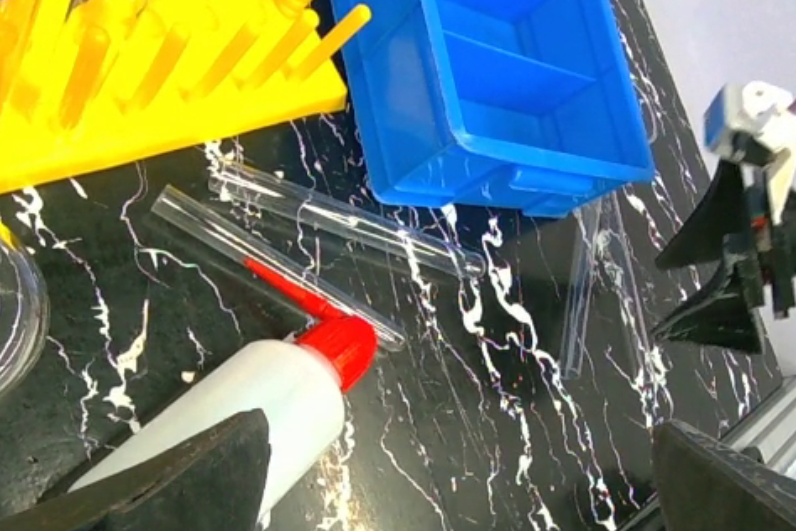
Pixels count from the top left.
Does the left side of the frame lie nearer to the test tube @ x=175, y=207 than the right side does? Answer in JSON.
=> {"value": "yes"}
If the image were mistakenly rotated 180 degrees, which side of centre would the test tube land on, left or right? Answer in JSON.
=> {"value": "right"}
